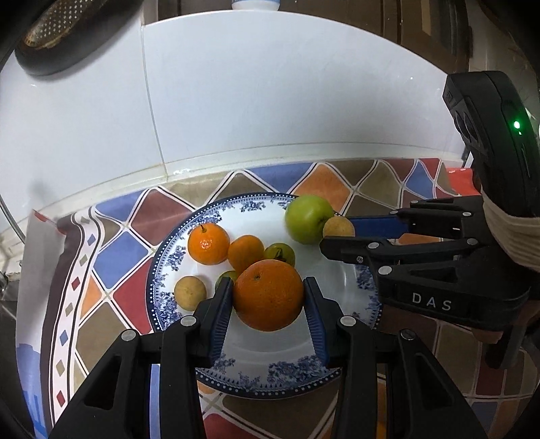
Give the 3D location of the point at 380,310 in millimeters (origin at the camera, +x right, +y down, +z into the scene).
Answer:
(94, 68, 145)

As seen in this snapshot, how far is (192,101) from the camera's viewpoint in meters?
0.19

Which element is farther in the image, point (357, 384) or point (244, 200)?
point (244, 200)

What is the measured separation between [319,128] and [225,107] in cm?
12.9

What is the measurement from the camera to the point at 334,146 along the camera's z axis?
279 millimetres

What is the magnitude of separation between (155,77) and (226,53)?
0.08 m

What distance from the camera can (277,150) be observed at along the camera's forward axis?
265 millimetres

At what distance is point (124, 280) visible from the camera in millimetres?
177

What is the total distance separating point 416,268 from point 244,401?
13.7cm

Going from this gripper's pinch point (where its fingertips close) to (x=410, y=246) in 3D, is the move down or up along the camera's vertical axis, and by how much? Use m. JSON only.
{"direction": "up", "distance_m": 0.026}

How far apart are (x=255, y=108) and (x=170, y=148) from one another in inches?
4.50

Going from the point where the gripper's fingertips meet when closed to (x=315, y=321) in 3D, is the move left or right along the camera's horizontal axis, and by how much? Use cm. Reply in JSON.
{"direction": "right", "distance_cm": 2.2}

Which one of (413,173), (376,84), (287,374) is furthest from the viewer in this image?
(413,173)

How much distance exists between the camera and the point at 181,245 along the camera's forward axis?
0.656 feet

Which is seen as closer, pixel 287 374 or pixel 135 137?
pixel 287 374

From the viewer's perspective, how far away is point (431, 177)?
1.028 ft

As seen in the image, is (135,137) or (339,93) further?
(339,93)

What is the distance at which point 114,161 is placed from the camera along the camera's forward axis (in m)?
0.20

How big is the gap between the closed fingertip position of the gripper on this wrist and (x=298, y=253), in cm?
8.0

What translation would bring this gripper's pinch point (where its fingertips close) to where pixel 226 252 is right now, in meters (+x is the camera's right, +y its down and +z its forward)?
(-0.036, -0.014, 0.053)

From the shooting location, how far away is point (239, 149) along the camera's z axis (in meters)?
0.25

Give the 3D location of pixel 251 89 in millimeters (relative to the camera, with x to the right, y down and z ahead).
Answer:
(-19, -162, 199)

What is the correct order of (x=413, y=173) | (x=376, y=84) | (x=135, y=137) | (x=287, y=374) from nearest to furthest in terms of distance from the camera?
(x=287, y=374)
(x=135, y=137)
(x=376, y=84)
(x=413, y=173)

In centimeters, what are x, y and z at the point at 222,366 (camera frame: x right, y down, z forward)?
(-3.1, 9.6, 12.0)

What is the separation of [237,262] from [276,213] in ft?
0.29

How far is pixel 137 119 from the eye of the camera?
18.2 centimetres

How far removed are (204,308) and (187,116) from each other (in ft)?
0.70
